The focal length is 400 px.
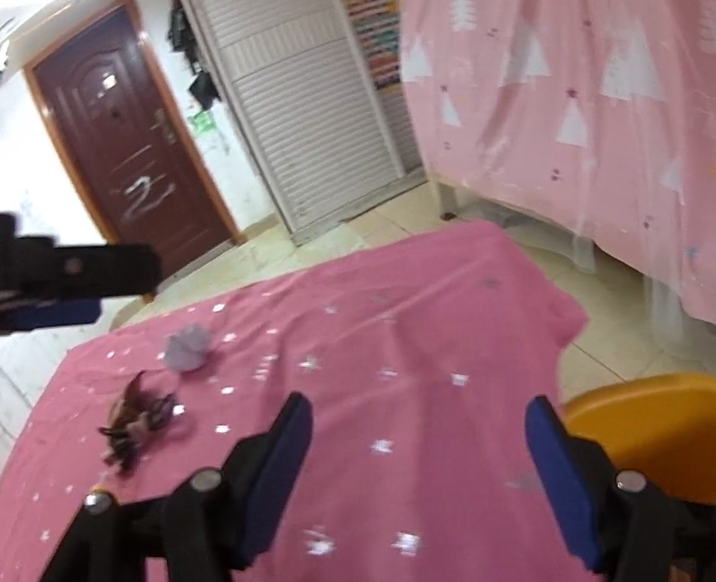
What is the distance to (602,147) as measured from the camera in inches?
34.82

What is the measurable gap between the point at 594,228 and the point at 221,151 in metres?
2.33

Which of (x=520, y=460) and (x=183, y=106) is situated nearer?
(x=520, y=460)

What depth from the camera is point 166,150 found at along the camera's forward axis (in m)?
2.40

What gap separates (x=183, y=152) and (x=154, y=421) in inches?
104.64

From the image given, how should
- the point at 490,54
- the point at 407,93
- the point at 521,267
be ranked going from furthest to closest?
the point at 407,93, the point at 490,54, the point at 521,267

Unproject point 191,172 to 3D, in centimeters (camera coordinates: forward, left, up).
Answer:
(252.4, 118.3, 82.2)

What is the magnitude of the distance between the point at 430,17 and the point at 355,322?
1.52m

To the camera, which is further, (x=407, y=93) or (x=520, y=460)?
(x=407, y=93)

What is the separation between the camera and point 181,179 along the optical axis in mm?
2523

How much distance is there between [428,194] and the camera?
225.7 centimetres

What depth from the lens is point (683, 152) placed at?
24.96 inches

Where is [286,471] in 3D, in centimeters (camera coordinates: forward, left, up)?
(9.3, 2.0, -4.5)

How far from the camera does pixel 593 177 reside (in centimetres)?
95.0

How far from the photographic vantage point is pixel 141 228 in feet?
8.36

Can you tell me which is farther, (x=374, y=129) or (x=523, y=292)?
(x=374, y=129)

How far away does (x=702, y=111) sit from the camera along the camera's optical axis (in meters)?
0.55

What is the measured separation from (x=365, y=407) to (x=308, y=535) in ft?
0.24

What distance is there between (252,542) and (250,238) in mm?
2878

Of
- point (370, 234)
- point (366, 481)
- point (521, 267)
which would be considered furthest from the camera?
point (370, 234)

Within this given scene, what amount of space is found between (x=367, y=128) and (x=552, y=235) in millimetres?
1314

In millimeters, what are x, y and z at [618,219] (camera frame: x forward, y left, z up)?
(901, -700, 206)

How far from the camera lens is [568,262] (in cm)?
133.3
